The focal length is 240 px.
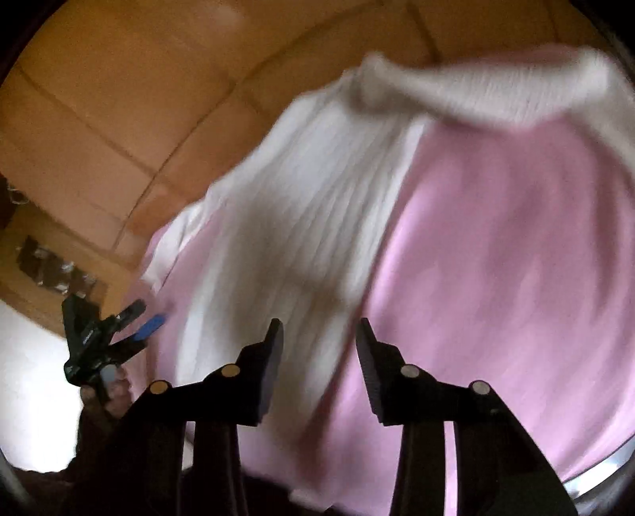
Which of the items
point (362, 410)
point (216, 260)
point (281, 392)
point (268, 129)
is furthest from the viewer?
point (268, 129)

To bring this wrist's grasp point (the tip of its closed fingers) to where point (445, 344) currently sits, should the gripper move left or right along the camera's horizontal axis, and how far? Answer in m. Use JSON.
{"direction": "right", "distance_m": 0.073}

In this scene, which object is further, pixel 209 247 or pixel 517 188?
pixel 209 247

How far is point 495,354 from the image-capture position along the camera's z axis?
4.16 inches

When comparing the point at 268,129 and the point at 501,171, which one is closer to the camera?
the point at 501,171

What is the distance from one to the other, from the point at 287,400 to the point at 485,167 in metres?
0.250

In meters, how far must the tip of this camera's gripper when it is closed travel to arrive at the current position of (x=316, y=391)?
0.069

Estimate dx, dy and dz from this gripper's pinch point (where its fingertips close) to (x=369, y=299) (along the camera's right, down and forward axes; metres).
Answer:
(0.033, -0.011, 0.040)

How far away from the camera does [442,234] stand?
0.519 ft

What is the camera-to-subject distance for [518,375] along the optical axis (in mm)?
93

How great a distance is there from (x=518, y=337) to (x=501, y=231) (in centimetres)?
7.0

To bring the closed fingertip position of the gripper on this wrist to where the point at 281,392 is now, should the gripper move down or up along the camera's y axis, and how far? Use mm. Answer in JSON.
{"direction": "down", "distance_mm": 72}

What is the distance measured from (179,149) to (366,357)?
651mm

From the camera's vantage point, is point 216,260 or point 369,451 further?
point 216,260

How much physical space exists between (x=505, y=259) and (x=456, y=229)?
0.043 m

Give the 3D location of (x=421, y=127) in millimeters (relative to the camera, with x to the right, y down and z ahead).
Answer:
(108, -146, 219)

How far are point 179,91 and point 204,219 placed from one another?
1.006ft

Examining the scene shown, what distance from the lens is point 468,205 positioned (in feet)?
0.504

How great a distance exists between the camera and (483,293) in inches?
4.88

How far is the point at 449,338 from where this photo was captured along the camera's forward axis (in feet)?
0.416

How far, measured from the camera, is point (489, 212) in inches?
5.52

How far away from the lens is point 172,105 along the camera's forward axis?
0.396 metres

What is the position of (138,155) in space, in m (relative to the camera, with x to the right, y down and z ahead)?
(-0.503, -0.299, 0.492)

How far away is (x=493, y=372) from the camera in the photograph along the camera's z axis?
10.3 cm

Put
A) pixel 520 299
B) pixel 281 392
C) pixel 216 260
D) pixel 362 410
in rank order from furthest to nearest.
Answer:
pixel 216 260
pixel 281 392
pixel 362 410
pixel 520 299

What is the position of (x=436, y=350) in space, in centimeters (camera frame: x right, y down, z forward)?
(6.9, 5.2, 12.8)

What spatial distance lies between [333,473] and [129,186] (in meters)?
0.864
